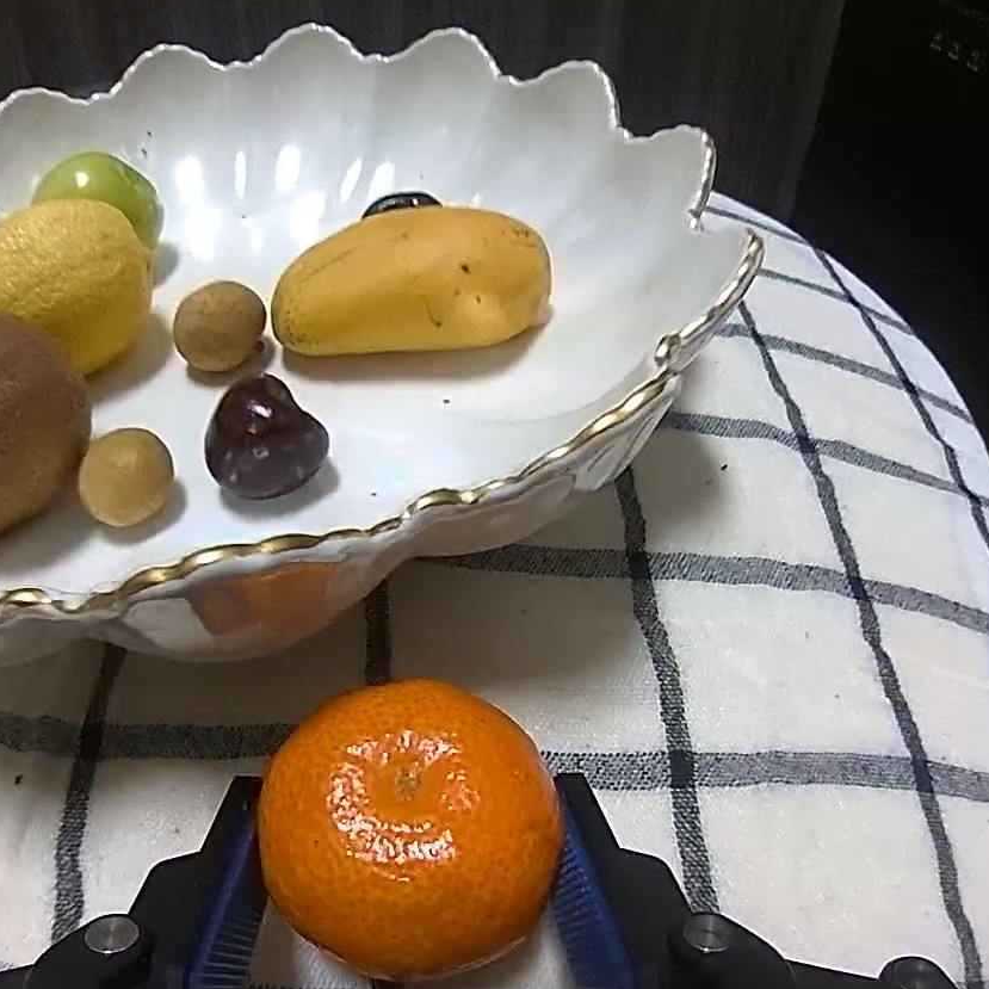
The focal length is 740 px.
Exchanging the dark plum located at (265,444) with the lemon located at (67,266), does the lemon located at (67,266) travel toward the image's left or right side?
A: left
B: right
B
If the image is covered over from the top downward, is the dark plum located at (265,444) hidden before the green apple located at (93,174)?
A: no
B: yes
A
If a visual-servo error is the green apple located at (93,174)'s pixel position minus the dark plum located at (265,444)'s, does the x part of that error point left or right?
A: right
B: left
B
If a marble started at the green apple located at (93,174) and rolled straight toward the right edge of the photo, would it cross the photo's centre line?
A: yes
B: no
A
